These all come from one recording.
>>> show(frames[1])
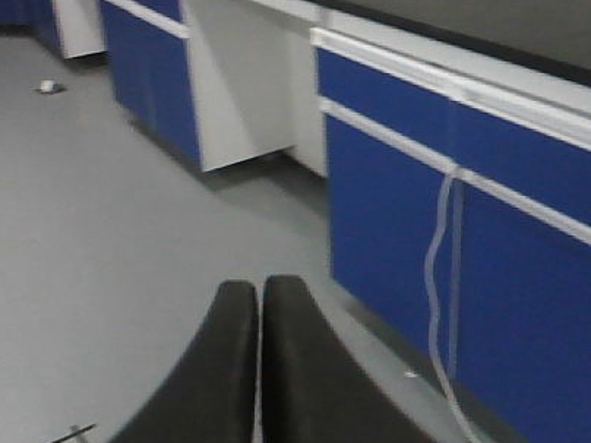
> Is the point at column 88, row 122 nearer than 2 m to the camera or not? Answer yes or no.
no
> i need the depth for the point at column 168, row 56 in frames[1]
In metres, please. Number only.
2.12
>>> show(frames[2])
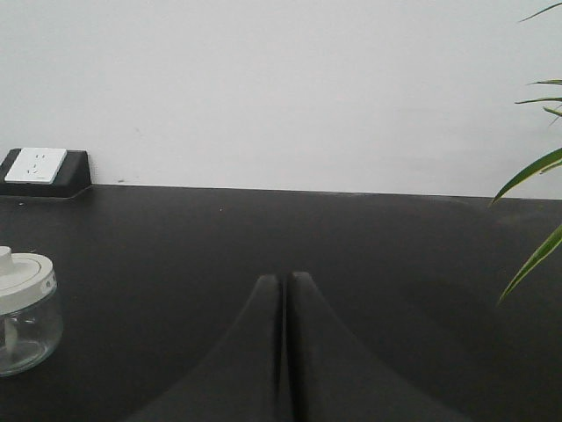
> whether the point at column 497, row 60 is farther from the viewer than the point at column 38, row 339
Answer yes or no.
yes
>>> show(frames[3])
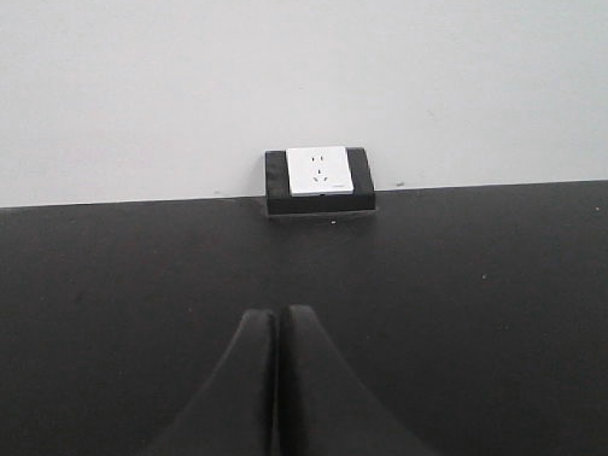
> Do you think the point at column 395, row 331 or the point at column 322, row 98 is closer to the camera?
point at column 395, row 331
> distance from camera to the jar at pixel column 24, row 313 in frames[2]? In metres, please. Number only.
0.35
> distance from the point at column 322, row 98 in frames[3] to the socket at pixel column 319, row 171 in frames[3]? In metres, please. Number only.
0.11
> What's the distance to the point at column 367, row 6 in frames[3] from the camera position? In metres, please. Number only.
0.81
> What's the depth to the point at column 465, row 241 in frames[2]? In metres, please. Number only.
0.67
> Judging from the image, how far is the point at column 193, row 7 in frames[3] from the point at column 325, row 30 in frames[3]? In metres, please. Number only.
0.18
